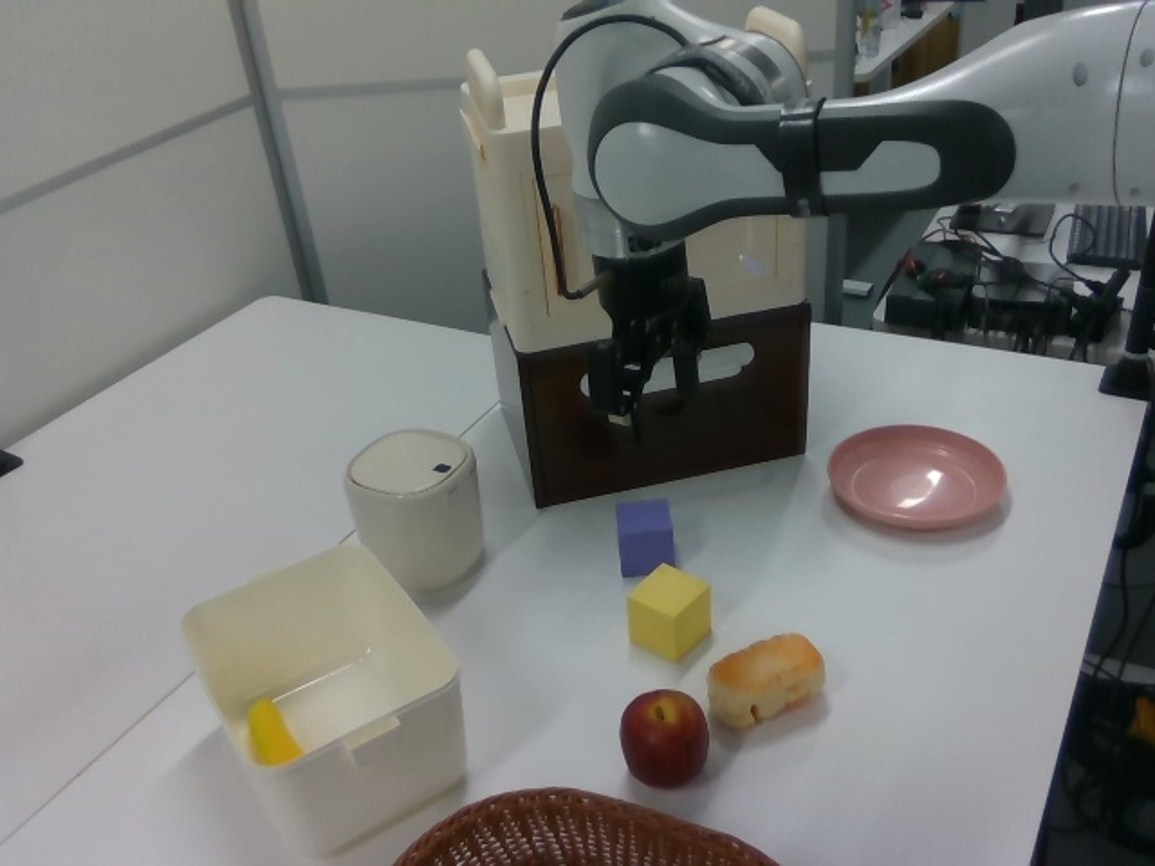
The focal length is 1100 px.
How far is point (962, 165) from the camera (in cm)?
60.5
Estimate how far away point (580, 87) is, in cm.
77.3
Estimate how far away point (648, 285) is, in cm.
85.2
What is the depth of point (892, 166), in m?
0.62
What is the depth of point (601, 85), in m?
0.77
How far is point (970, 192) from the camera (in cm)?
61.6
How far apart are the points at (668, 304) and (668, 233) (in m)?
0.15
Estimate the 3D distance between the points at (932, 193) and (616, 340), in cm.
30.8
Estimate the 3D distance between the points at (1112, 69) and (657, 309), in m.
0.37
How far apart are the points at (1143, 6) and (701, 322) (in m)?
0.43
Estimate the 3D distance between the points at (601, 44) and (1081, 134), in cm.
31.9
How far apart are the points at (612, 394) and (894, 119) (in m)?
0.33
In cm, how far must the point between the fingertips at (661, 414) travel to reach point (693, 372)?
4.8
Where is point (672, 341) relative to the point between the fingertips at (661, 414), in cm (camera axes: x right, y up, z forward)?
0.7, 6.0, -3.3
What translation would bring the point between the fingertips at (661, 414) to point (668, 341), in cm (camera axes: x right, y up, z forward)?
0.3, 6.0, -3.8
